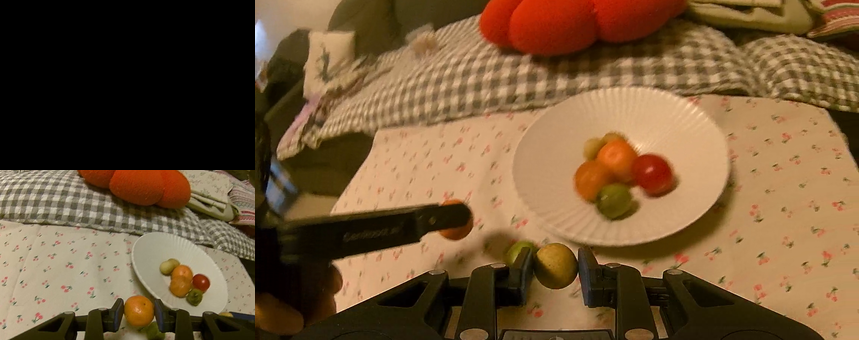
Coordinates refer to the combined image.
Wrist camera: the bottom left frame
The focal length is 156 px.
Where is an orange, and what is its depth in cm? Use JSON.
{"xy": [139, 310], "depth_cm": 14.5}
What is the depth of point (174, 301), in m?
0.24
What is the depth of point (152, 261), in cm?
30.0
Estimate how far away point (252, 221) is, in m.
0.54
